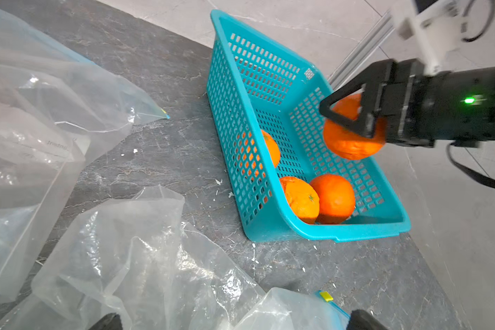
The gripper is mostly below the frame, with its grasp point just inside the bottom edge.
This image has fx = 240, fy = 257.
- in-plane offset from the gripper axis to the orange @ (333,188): right 14.6 cm, down 6.2 cm
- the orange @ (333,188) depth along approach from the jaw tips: 25.6 cm
